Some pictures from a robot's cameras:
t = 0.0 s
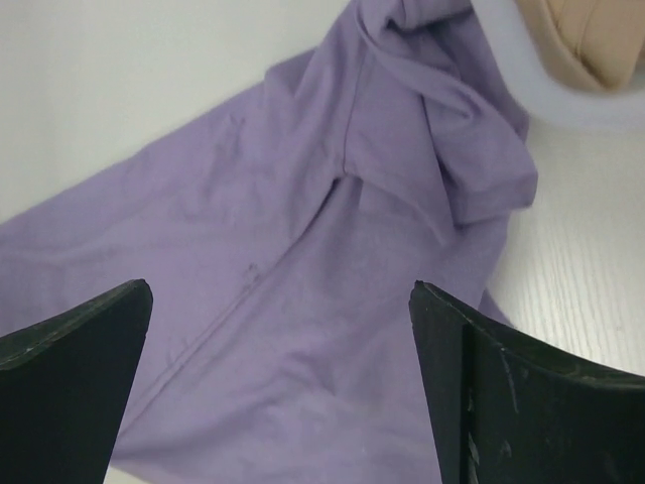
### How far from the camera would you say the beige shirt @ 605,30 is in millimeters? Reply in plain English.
The camera is separated from the beige shirt @ 605,30 by 170 mm.

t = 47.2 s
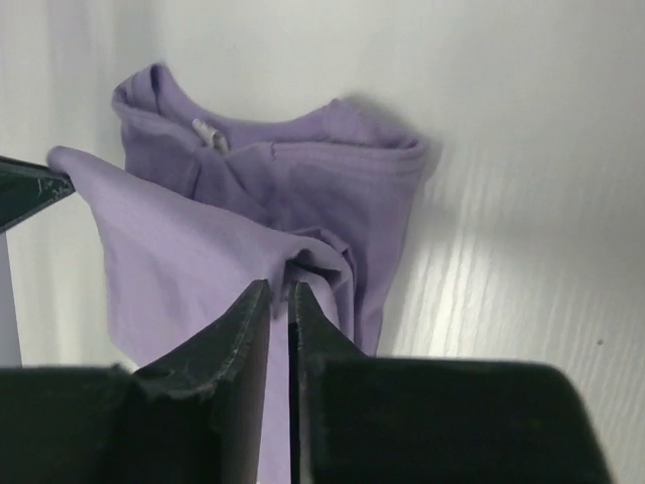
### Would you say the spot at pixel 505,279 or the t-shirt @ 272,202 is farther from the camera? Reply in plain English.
Of the two, the spot at pixel 505,279 and the t-shirt @ 272,202, the farther is the t-shirt @ 272,202.

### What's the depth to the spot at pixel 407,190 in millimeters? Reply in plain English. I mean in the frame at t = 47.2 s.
The range from the camera to the spot at pixel 407,190 is 199 mm.

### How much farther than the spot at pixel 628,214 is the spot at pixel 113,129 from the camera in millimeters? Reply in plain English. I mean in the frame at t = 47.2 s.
The range offset of the spot at pixel 113,129 beyond the spot at pixel 628,214 is 219 mm.

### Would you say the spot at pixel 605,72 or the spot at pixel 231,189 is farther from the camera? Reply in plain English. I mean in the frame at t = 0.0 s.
For the spot at pixel 605,72 versus the spot at pixel 231,189, the deeper object is the spot at pixel 231,189.

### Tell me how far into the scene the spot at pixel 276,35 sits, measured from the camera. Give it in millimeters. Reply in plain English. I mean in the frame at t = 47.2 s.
The picture puts the spot at pixel 276,35 at a depth of 237 mm.

